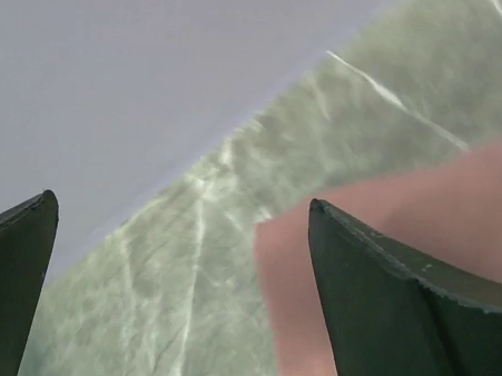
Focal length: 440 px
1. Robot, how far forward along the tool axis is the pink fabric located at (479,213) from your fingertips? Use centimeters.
about 2.7 centimeters
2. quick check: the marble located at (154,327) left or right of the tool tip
left
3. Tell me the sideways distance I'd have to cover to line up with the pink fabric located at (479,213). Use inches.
right 5.3 inches
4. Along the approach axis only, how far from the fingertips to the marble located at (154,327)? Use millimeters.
about 9 millimeters
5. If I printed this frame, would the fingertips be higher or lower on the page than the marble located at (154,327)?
higher
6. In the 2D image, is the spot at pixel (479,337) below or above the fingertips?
below
